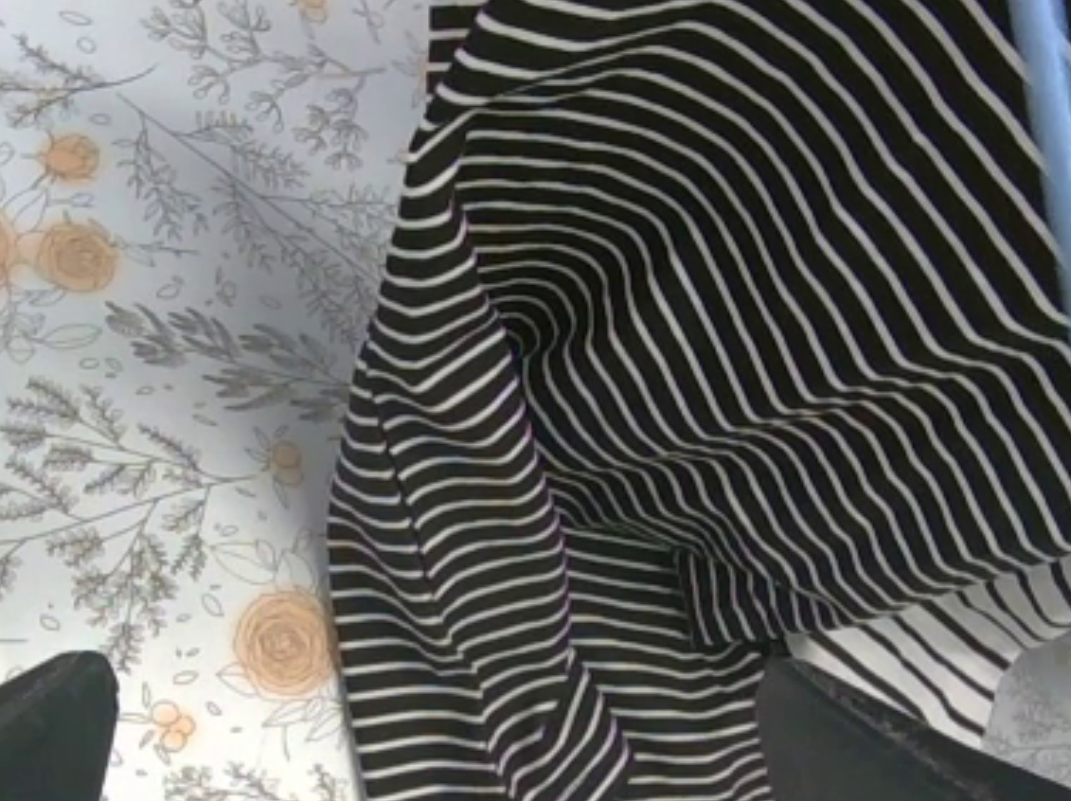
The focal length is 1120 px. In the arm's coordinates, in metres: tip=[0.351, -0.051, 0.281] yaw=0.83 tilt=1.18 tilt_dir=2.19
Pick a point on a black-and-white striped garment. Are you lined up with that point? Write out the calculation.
Black-and-white striped garment: pixel (714, 384)
Spot straight below the gripper: (87, 774)
Offset right in the picture ≈ 0.150 m
Offset up in the picture ≈ 0.115 m
Picture right, in the arm's axes = (cos(yaw), sin(yaw)) = (cos(0.83), sin(0.83)) = (0.675, 0.738)
Picture up, in the arm's axes = (-sin(yaw), cos(yaw)) = (-0.738, 0.675)
Move = offset right × picture right + offset up × picture up = 0.150 × (0.675, 0.738) + 0.115 × (-0.738, 0.675) = (0.016, 0.188) m
New position = tip + move = (0.351, -0.051) + (0.016, 0.188) = (0.367, 0.137) m
Length of the move = √(0.016² + 0.188²) = 0.189 m
Lined up (within 0.02 m)? 0.189 ≥ 0.02, so no
